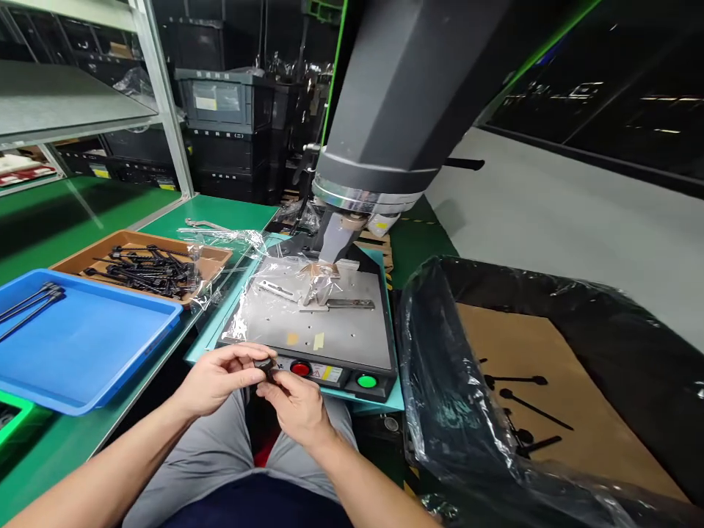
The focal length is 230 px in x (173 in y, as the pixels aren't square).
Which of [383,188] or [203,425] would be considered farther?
[203,425]

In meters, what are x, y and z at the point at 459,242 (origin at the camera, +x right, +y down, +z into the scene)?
(1.011, -0.282, 2.721)

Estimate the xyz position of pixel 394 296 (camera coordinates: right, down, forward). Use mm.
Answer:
(155, 167, 992)

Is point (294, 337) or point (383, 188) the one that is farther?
point (294, 337)

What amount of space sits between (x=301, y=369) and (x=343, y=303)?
8.85 inches

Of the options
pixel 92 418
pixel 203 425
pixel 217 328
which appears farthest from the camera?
pixel 217 328

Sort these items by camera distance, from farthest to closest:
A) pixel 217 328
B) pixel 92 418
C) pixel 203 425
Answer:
1. pixel 217 328
2. pixel 203 425
3. pixel 92 418

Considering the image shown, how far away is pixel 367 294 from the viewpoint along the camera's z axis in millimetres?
686

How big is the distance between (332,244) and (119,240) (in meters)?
0.66

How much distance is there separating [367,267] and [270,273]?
33.0cm

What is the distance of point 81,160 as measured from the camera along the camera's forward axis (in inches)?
42.50

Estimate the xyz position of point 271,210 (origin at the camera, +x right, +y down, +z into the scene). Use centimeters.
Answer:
(-40.7, -36.7, 112.4)

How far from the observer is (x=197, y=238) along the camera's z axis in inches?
23.10

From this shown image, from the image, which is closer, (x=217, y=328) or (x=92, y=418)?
(x=92, y=418)

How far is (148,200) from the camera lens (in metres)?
1.11

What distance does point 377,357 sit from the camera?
0.53 metres

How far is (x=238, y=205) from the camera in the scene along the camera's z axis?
3.456 feet

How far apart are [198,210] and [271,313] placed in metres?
0.86

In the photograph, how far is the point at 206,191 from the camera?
1.32 m

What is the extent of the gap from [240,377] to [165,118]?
101.6cm

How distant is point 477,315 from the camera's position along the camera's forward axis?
902 mm

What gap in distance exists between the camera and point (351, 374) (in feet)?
1.69

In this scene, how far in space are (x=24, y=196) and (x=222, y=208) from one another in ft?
2.51
